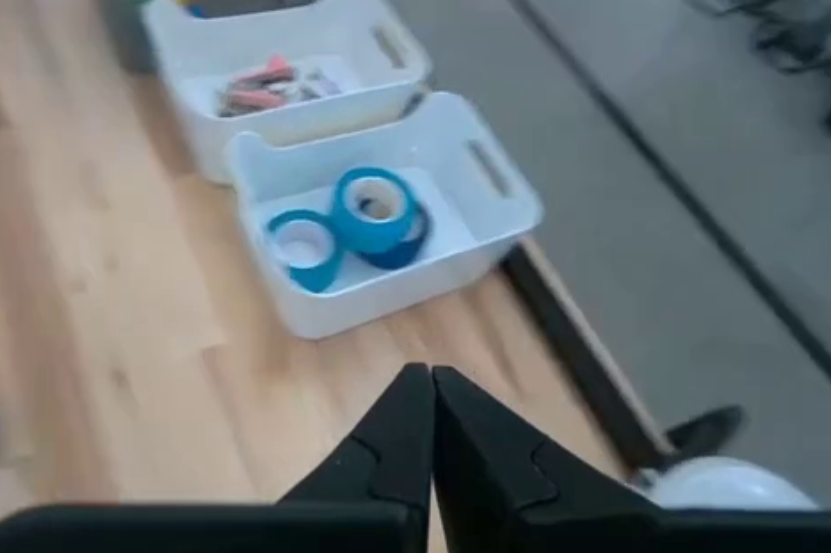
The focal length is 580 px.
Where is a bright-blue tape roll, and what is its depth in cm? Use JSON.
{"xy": [372, 226], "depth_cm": 40.9}
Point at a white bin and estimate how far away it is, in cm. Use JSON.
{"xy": [440, 150], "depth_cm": 48.4}
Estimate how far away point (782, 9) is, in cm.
256.0
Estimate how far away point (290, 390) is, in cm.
39.4
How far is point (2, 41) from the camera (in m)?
0.490
